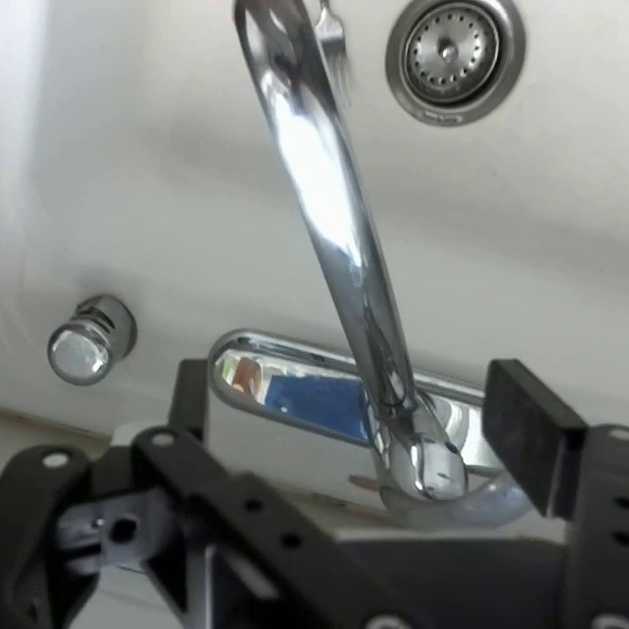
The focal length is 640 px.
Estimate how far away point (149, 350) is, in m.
0.436
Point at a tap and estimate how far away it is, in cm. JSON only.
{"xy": [418, 461], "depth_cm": 32.3}
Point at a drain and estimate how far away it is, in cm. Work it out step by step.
Position in the image: (457, 40)
Edges: (386, 62), (521, 62)
Size in the image = 521 - 386 = 135 px
Real size: about 11.1 cm
Depth = focal length * real size / size in the image = 640 * 11.1 / 135 = 52.6 cm
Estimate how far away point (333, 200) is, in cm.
26.0
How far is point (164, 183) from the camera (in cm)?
40.5
